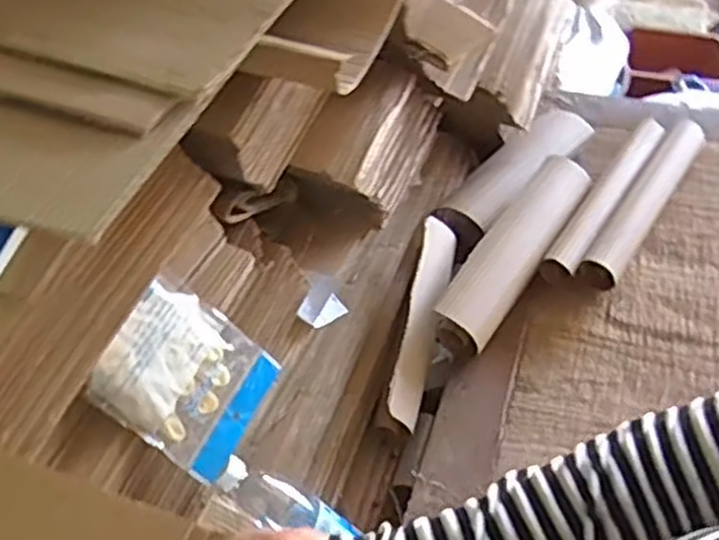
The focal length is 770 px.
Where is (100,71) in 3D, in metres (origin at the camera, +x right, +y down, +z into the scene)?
(-0.224, -0.172, 0.683)

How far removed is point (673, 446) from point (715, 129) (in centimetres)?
108.2

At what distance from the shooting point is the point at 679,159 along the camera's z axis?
3.974ft

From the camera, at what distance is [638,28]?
2.59 m

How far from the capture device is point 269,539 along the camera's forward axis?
14.81 inches

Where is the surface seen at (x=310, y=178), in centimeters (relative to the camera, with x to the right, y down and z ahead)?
(-5.8, -11.0, 92.9)

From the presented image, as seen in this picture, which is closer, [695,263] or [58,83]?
[58,83]

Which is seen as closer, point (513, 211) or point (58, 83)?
point (58, 83)

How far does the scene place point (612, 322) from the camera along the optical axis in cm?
103.4

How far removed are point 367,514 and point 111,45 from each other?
0.58 m

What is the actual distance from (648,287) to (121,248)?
72.8 centimetres

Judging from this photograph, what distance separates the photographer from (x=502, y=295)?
1.03 meters

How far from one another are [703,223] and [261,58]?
0.74 meters

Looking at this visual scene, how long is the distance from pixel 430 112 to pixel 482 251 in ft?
0.69

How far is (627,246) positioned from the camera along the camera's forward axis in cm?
109.4

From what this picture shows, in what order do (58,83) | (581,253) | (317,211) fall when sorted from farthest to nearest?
(581,253)
(317,211)
(58,83)

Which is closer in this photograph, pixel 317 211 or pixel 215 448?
pixel 215 448

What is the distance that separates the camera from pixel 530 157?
1.20 m

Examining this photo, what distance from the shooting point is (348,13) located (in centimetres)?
83.1

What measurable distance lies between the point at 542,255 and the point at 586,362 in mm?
168

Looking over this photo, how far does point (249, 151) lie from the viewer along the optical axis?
823 millimetres

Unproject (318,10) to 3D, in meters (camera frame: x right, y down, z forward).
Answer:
(-0.043, -0.277, 0.826)

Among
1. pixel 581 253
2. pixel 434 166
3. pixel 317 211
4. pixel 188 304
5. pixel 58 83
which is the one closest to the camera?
pixel 58 83
